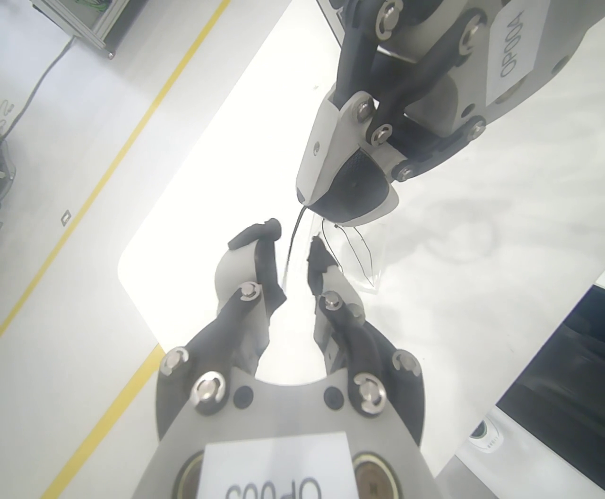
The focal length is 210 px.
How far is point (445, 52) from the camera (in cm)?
6.3
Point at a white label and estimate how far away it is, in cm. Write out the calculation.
Position in the image: (307, 467)
Edge pixels: (203, 465), (351, 465)
Span in the image = 351 − 203 = 148 px
True span ≈ 3.3 cm
Distance = focal length × true span / span in the image = 210 × 3.3 / 148 = 4.7 cm
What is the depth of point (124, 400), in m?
1.194
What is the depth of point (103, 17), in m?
2.112
